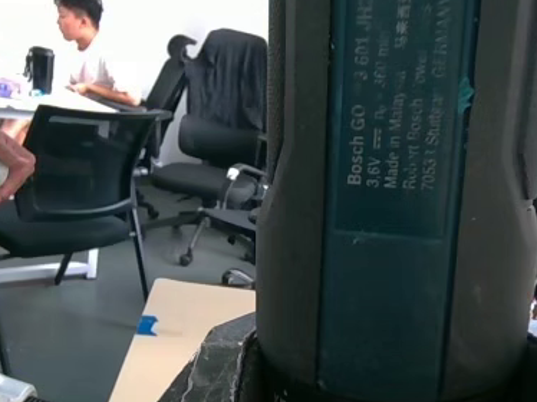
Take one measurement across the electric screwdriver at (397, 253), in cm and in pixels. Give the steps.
Real span ≈ 3.5 cm
Edge pixels: (257, 247), (535, 259)
Span in the image = √((535 − 257)² + (259 − 247)²) = 278 px
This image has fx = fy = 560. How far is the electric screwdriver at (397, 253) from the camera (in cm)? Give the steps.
Depth = focal length × real span ÷ span in the image = 560 × 3.5 ÷ 278 = 7.1 cm
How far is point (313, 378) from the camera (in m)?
0.07
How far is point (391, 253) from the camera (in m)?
0.07
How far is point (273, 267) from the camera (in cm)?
7.1
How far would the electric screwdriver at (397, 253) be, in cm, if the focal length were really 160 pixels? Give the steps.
Depth = focal length × real span ÷ span in the image = 160 × 3.5 ÷ 278 = 2.0 cm
